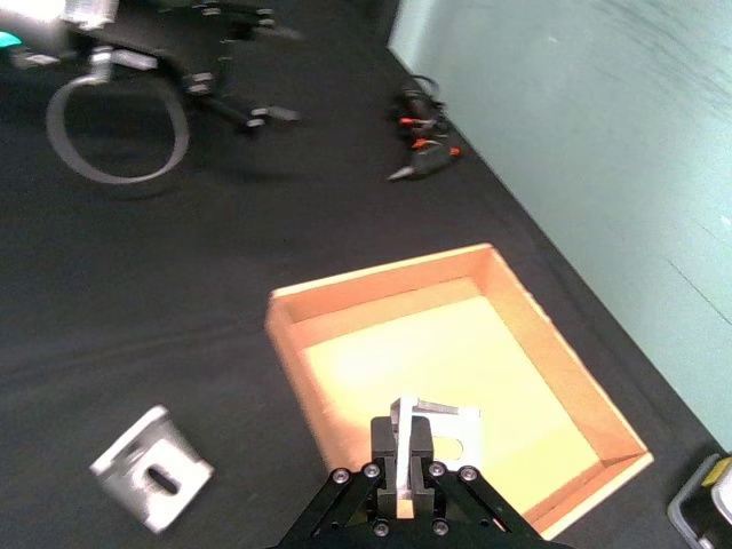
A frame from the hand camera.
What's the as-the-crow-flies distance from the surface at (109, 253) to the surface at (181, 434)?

14.2 cm

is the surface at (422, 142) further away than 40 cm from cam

yes

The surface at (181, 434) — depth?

25.7 cm

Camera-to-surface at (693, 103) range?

59.2 cm

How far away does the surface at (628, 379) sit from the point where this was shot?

40.5 cm

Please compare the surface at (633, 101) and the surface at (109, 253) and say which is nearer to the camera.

the surface at (109, 253)

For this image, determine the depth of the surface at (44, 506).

21.8 cm

